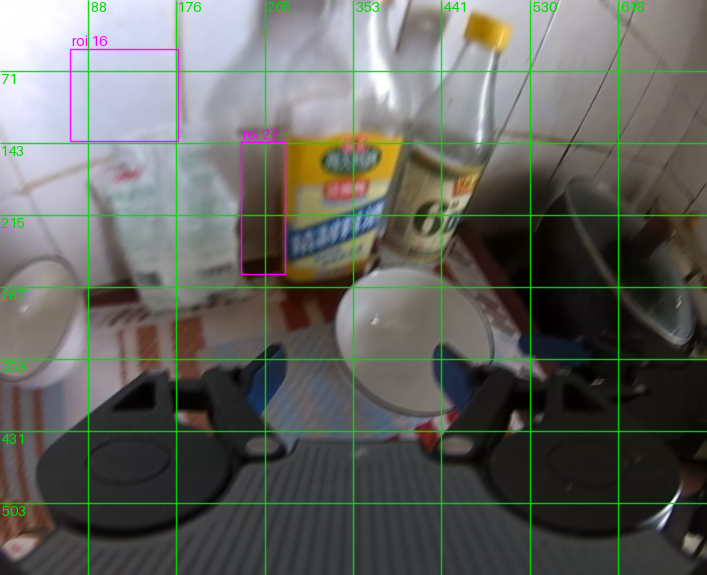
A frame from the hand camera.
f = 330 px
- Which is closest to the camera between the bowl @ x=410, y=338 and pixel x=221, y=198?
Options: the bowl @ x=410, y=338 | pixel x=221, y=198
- pixel x=221, y=198
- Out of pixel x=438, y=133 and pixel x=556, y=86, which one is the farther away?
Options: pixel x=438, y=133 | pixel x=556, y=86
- pixel x=556, y=86
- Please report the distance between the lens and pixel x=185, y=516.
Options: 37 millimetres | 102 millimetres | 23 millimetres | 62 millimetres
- 37 millimetres
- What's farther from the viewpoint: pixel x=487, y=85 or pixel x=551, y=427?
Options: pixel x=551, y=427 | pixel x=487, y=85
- pixel x=487, y=85
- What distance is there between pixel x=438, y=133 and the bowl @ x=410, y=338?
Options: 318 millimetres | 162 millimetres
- 162 millimetres
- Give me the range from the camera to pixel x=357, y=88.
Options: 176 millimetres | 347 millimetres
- 176 millimetres
